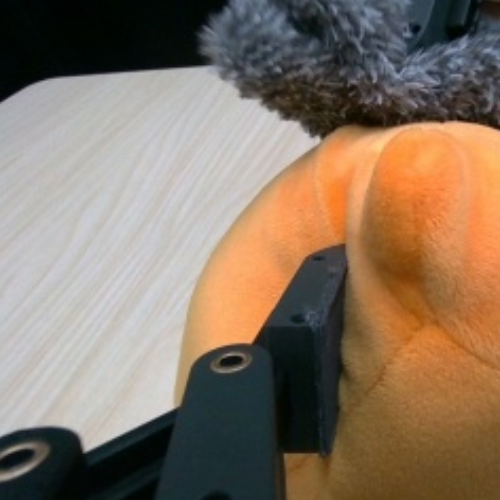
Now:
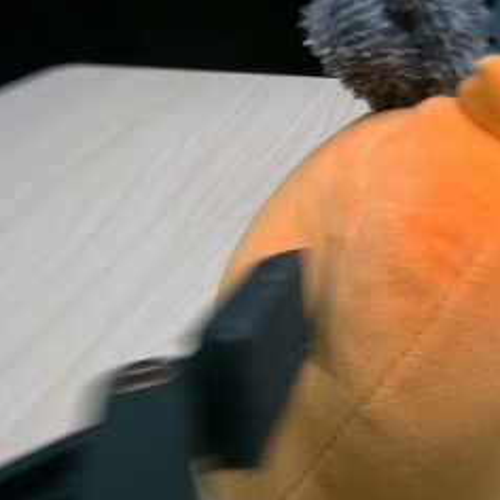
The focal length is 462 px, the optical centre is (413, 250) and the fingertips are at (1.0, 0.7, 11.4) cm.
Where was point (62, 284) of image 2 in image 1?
[66, 290]
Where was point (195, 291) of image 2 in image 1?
[187, 284]
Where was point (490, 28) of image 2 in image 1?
[410, 15]
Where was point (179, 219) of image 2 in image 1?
[166, 216]
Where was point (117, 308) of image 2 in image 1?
[118, 306]
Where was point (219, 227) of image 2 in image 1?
[204, 220]
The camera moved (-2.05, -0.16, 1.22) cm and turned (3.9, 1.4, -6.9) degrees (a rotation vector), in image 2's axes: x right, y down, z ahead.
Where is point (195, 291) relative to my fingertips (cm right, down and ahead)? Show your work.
Same point in image 1: (187, 284)
Lens distortion: small
With the camera's turn undone = (187, 284) rotated by (-3.9, -1.4, 6.9) degrees = (167, 288)
Shift in x = 167 − 195 = -28 px
Pixels from centre = 167 − 413 = -246 px
Depth = (focal length × move right − pixels from centre × move ahead) ÷ shift = (462 × (-2.05) − (-246) × 1.22) ÷ (-28) = (-947.1 − (-300.12)) ÷ (-28) = -646.98 ÷ (-28) = 23.1 cm
Right of the camera = (x − centre x) × depth ÷ focal length = (195 − 413) × 23.1 ÷ 462 = -10.9 cm
Down from the camera = (y − centre y) × depth ÷ focal length = (291 − 250) × 23.1 ÷ 462 = 2.1 cm
From the fingertips = (right, down, depth) − fingertips = (-10.9, 2.1, 23.1) − (1.0, 0.7, 11.4) = (-11.9, 1.4, 11.7) cm
Between the fingers? no
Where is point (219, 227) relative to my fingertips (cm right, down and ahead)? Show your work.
Same point in image 1: (204, 220)
Lens distortion: small
With the camera's turn undone = (204, 220) rotated by (-3.9, -1.4, 6.9) degrees = (194, 226)
Shift in x = 194 − 219 = -25 px
Pixels from centre = 194 − 413 = -219 px
Depth = (focal length × move right − pixels from centre × move ahead) ÷ shift = (462 × (-2.05) − (-219) × 1.22) ÷ (-25) = (-947.1 − (-267.18)) ÷ (-25) = -679.92 ÷ (-25) = 27.2 cm
Right of the camera = (x − centre x) × depth ÷ focal length = (219 − 413) × 27.2 ÷ 462 = -11.4 cm
Down from the camera = (y − centre y) × depth ÷ focal length = (227 − 250) × 27.2 ÷ 462 = -1.4 cm
From the fingertips = (right, down, depth) − fingertips = (-11.4, -1.4, 27.2) − (1.0, 0.7, 11.4) = (-12.4, -2.1, 15.8) cm
Between the fingers? no
